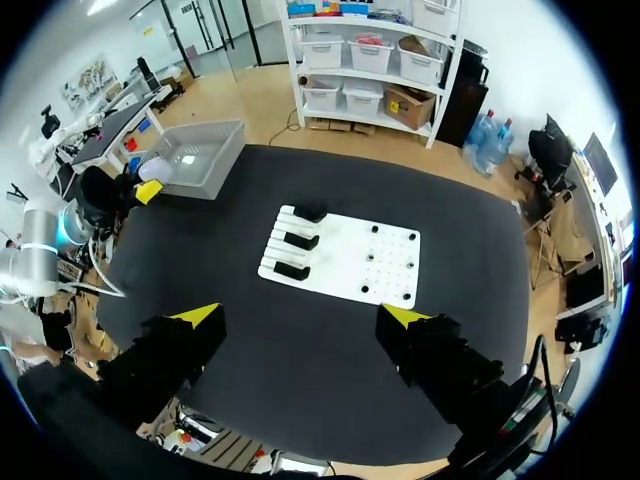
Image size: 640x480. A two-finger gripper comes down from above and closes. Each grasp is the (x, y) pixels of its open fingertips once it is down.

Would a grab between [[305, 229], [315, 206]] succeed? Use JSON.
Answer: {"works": true}

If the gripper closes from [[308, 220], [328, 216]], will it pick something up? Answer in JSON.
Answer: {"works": false, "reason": "finger_hits_object"}

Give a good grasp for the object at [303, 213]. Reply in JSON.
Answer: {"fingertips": [[309, 204], [316, 232]]}

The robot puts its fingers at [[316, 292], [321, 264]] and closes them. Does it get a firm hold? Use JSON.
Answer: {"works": false, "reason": "slips"}

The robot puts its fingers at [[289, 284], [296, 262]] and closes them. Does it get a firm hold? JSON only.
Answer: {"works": true}

